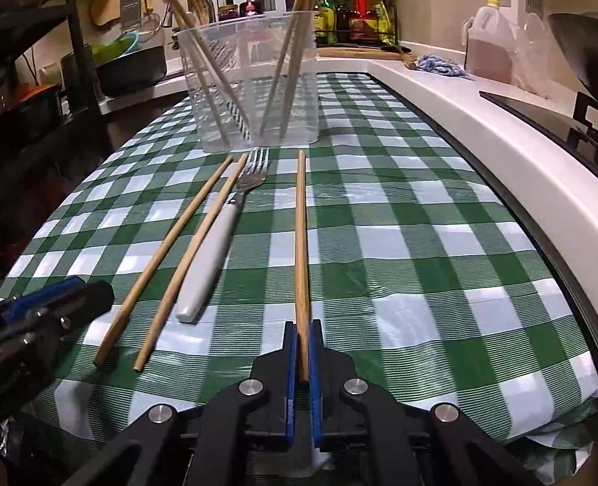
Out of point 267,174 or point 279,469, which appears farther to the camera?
point 267,174

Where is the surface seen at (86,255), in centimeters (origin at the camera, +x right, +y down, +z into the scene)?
(-17.7, 0.8, 19.7)

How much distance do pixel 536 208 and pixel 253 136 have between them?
28.8 cm

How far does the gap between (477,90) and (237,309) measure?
508 millimetres

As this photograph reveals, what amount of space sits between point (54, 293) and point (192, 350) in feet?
0.256

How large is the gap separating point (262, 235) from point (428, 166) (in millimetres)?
178

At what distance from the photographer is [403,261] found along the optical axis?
0.169 metres

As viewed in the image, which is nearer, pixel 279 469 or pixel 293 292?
pixel 279 469

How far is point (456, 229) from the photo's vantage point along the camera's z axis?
0.188m

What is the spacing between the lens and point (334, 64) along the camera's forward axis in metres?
0.659

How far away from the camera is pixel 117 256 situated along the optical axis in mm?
193

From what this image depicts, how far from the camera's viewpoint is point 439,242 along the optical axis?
180 millimetres

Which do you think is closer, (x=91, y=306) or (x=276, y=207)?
(x=91, y=306)

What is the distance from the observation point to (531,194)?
164 millimetres

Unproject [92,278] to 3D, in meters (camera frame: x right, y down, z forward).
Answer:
(-0.154, 0.024, 0.177)

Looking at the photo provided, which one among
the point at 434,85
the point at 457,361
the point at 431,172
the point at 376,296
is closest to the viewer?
the point at 457,361

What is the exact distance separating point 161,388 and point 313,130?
0.946 feet

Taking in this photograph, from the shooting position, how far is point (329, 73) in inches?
26.76

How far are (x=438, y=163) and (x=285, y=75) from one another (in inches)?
7.12

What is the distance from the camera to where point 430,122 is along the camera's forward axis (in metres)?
0.356

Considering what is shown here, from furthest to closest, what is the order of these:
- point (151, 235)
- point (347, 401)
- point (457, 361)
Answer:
point (151, 235), point (457, 361), point (347, 401)

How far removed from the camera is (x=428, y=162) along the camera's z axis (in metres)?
0.268

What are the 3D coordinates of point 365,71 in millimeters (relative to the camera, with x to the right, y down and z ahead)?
(172, -455, 662)
